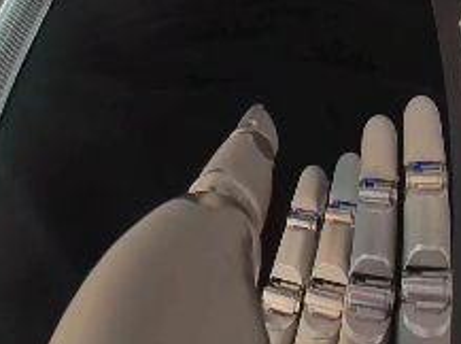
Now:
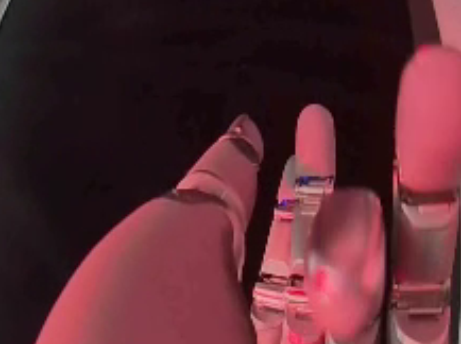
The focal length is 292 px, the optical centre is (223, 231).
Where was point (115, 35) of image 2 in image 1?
[143, 73]
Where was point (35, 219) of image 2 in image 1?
[56, 251]
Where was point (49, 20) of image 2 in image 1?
[78, 49]
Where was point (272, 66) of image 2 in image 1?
[301, 120]
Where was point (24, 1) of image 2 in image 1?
[54, 26]
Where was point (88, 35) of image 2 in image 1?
[116, 69]
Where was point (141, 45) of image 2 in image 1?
[169, 86]
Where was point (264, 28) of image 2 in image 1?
[294, 78]
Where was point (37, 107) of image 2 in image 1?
[63, 137]
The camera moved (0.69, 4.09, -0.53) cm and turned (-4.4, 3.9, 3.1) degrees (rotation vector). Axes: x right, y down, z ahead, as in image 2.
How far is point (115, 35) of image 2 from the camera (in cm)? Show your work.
In image 1: (143, 73)
Lens distortion: too large to triangulate
Depth by eye ≈ 70.6 cm
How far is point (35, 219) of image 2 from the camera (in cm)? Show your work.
In image 1: (56, 251)
Lens distortion: too large to triangulate
Depth by eye ≈ 70.4 cm
